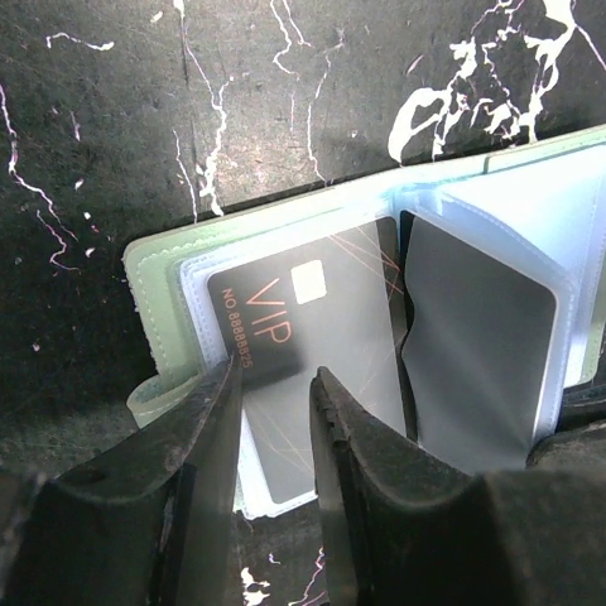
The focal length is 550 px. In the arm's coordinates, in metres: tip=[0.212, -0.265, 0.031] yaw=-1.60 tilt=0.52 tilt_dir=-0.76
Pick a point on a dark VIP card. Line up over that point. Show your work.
Dark VIP card: pixel (311, 302)
Spot straight below the gripper: (263, 360)
Gap right in the image ≈ 0.015 m
Gap up in the image ≈ 0.015 m
Image right, in the arm's axes = (cos(yaw), sin(yaw)) = (cos(-1.60), sin(-1.60)) = (-0.029, -1.000)
Image up, in the arm's axes = (-sin(yaw), cos(yaw)) = (1.000, -0.029)
Move = gap right × image right + gap up × image up = 0.015 × (-0.029, -1.000) + 0.015 × (1.000, -0.029) = (0.015, -0.015) m
Target = tip + move = (0.212, -0.265) + (0.015, -0.015) = (0.227, -0.280) m
Distance to move = √(0.015² + (-0.015)²) = 0.021 m
Already lined up (within 0.02 m)? 0.021 ≥ 0.02, so no
